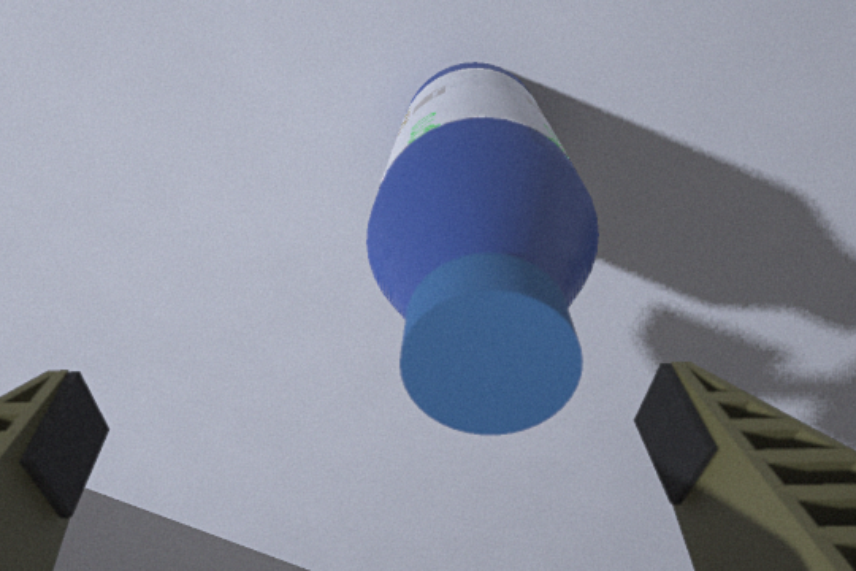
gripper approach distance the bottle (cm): 2.3
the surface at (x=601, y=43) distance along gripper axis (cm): 14.0
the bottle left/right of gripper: right
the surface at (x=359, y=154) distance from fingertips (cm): 14.6
